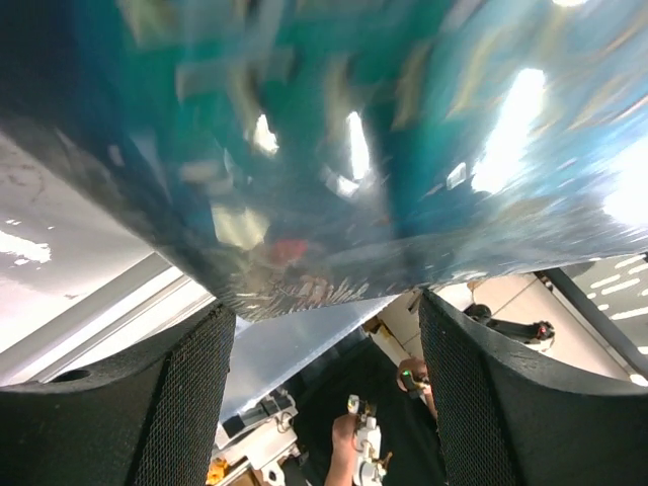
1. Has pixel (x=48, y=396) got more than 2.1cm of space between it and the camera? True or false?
True
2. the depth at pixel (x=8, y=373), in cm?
14.1
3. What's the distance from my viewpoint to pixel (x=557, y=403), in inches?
2.1
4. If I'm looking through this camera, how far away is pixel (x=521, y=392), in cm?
6.5
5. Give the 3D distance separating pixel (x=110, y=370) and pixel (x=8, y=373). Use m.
0.100
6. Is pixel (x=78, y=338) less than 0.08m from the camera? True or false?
False
